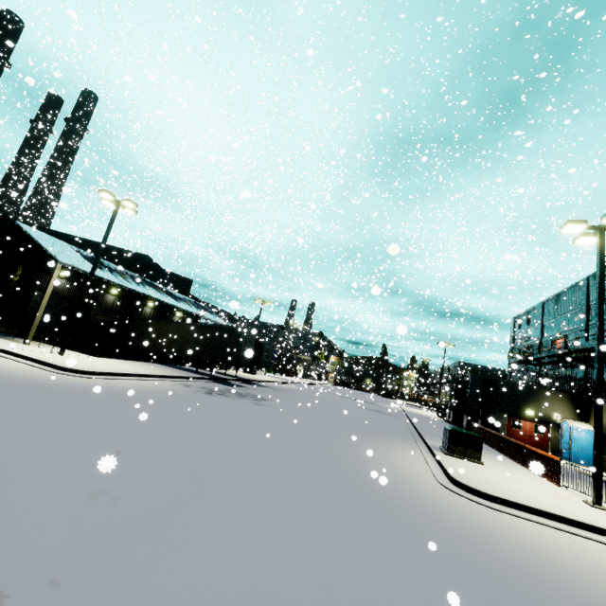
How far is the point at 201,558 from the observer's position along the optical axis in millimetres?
3713

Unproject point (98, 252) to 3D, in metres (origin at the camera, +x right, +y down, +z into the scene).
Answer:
(-12.36, -3.07, 18.36)

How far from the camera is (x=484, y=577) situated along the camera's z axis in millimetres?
4699

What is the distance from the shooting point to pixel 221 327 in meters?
24.3

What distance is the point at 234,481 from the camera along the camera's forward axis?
618 cm

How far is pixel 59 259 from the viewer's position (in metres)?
19.5

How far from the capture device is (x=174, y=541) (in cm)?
391

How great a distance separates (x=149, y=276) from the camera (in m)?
33.9

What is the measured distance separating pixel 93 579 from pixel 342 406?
25252mm

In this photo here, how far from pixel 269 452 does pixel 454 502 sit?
5.08 m

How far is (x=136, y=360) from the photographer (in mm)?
31609

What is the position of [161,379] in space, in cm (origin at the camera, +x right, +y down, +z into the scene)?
(-845, 455, 1808)

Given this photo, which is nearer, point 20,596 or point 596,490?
point 20,596

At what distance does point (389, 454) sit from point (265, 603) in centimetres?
975

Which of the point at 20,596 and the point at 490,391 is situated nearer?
the point at 20,596

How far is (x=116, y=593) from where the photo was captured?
2.96 meters

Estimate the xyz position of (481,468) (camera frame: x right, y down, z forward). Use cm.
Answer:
(699, 647, 1187)

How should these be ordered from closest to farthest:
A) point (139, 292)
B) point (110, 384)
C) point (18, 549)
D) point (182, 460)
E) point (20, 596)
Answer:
point (20, 596), point (18, 549), point (182, 460), point (110, 384), point (139, 292)

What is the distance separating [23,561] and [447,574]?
5.41 meters

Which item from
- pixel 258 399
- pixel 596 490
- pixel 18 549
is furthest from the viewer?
pixel 258 399

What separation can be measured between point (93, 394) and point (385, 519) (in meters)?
10.4

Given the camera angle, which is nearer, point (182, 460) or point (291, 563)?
point (291, 563)

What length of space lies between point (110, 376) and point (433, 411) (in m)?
56.2
